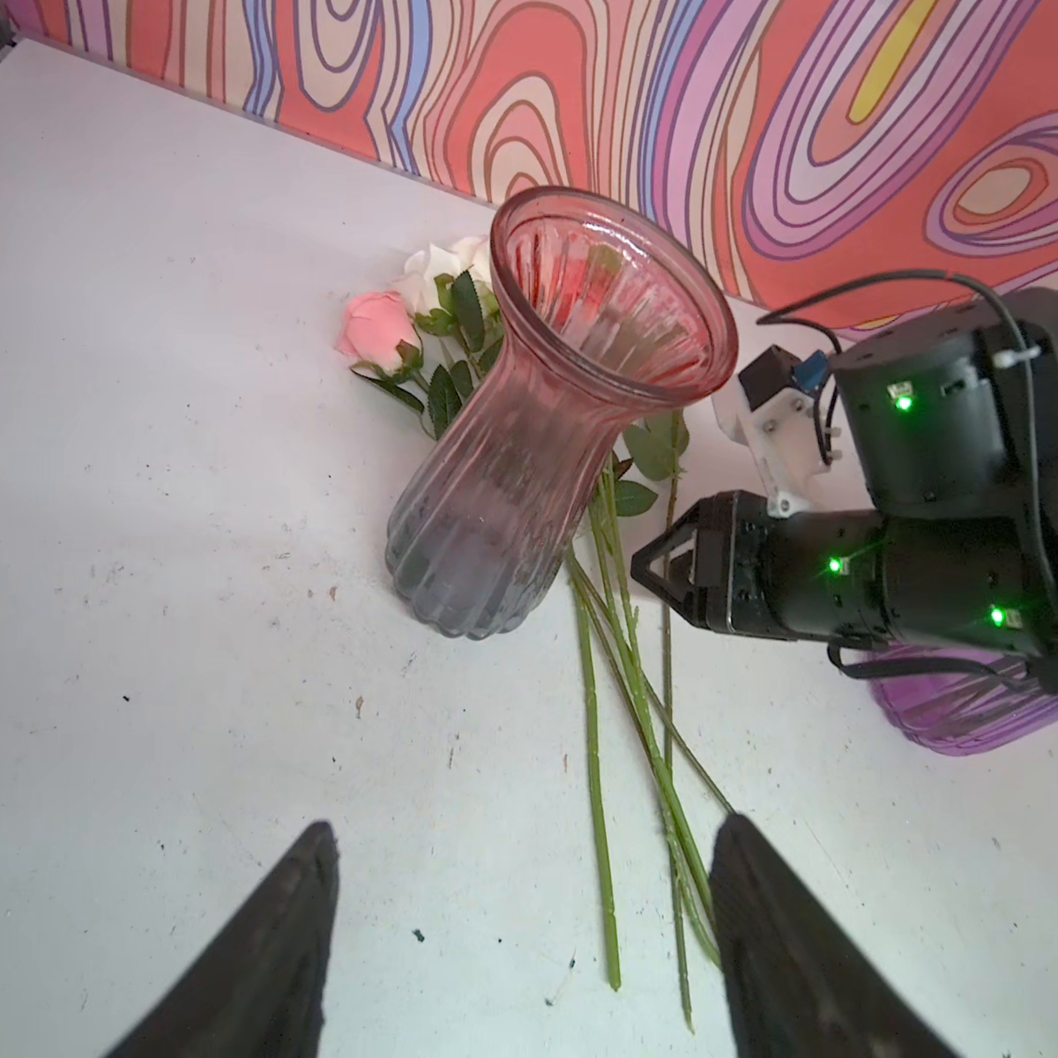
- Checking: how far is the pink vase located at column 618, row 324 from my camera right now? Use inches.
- approximately 10.0 in
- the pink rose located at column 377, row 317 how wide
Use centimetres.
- approximately 5.0 cm
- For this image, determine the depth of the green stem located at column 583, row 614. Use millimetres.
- approximately 392 mm
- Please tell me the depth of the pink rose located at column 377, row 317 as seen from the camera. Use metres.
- approximately 0.402 m
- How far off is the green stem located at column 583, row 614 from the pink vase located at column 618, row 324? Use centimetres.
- approximately 19.4 cm
